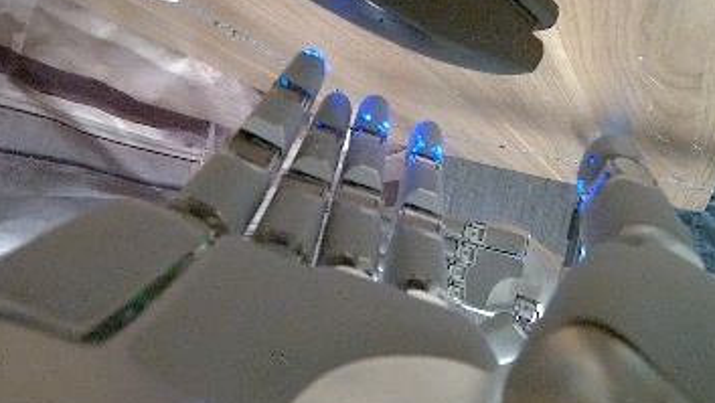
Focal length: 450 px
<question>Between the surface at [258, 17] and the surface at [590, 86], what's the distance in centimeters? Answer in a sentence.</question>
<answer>It comes to 29.1cm.</answer>
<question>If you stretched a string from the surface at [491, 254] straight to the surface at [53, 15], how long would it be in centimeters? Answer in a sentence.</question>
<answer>That's roughly 61.4cm.</answer>
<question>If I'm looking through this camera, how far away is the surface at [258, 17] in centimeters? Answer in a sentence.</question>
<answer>The camera is 41.4cm from the surface at [258, 17].</answer>
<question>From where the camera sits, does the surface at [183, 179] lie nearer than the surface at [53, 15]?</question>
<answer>no</answer>
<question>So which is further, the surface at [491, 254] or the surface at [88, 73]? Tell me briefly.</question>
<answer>Probably the surface at [88, 73].</answer>
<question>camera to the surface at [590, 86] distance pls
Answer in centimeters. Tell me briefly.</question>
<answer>Looks like 32.2cm.</answer>
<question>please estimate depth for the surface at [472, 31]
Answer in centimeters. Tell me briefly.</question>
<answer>About 19.5cm from the camera.</answer>
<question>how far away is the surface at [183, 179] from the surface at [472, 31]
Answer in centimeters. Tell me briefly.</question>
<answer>Roughly 70.3cm.</answer>
